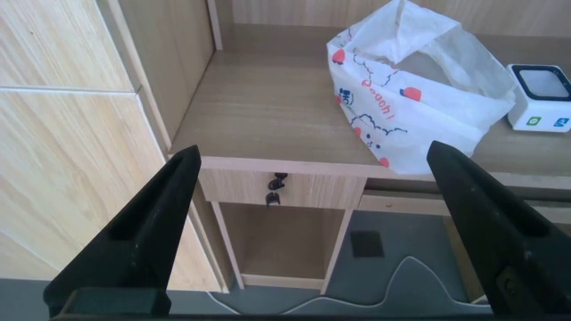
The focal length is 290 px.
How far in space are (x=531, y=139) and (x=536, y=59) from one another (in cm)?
32.1

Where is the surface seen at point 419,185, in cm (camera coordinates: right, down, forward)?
(24.3, 3.0, 52.6)

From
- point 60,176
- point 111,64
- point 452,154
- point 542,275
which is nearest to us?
point 542,275

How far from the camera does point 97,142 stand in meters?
0.450

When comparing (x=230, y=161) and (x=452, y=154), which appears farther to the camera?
(x=230, y=161)

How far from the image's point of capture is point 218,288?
3.015ft

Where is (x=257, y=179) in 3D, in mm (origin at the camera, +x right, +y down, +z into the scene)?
(-46, 20, 504)

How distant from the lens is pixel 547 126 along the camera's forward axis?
0.493 m

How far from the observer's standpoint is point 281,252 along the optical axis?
964mm

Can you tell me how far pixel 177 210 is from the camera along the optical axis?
10.6cm

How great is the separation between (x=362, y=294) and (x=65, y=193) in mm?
909

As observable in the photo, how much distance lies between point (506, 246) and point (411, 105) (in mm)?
360

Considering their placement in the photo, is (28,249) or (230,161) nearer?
(230,161)

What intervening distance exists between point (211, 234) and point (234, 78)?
0.370 metres

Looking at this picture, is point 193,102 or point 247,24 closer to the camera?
point 193,102

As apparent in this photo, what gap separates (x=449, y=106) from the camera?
38.6 cm

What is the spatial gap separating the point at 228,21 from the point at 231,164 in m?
0.420

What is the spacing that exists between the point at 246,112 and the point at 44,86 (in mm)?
285

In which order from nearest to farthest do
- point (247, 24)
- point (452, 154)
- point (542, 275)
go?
point (542, 275)
point (452, 154)
point (247, 24)

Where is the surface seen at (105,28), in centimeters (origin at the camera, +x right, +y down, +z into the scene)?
(-19.4, -15.2, 31.4)

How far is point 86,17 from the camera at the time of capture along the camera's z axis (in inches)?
12.12

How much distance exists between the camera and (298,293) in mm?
1008

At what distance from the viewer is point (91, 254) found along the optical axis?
76mm
